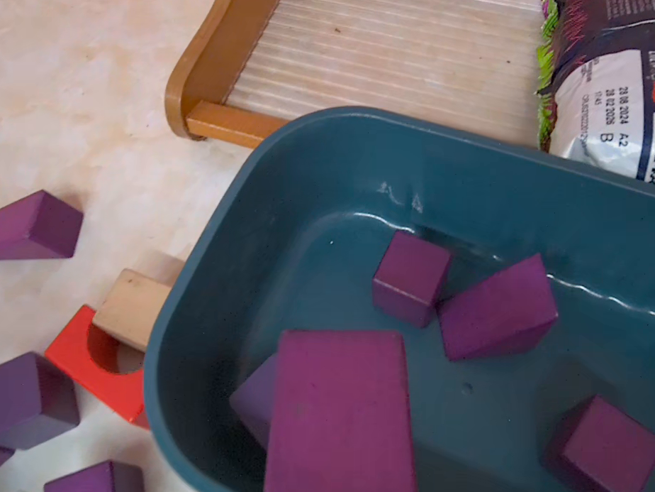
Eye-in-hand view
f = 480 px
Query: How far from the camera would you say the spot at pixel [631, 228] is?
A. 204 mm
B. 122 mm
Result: A
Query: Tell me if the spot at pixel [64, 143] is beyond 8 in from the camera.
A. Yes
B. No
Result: A
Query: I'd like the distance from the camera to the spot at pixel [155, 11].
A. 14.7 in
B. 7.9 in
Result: A
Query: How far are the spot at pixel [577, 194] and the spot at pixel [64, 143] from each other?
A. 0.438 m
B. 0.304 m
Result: B
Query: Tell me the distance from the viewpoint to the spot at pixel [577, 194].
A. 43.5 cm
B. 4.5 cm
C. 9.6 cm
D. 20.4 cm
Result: D
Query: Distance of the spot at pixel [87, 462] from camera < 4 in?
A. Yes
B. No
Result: B
